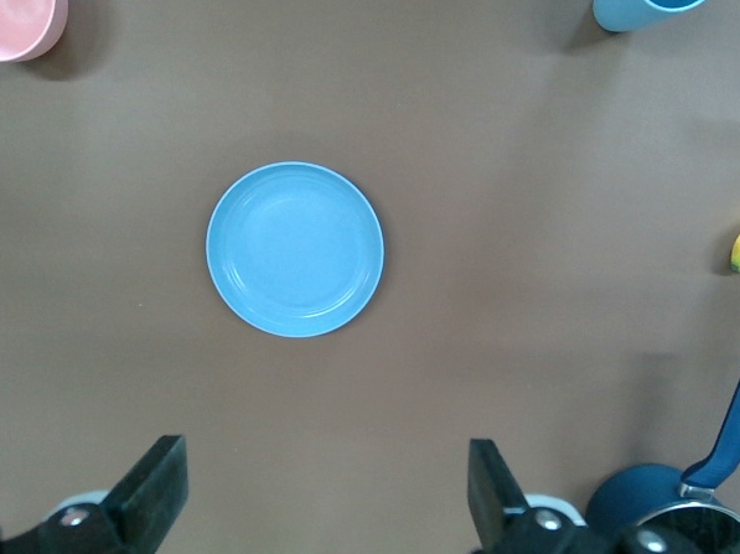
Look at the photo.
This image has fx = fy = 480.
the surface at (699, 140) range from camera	53.0 centimeters
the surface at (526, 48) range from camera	51.4 centimeters
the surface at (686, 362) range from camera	58.1 centimeters
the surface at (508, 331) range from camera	57.6 centimeters
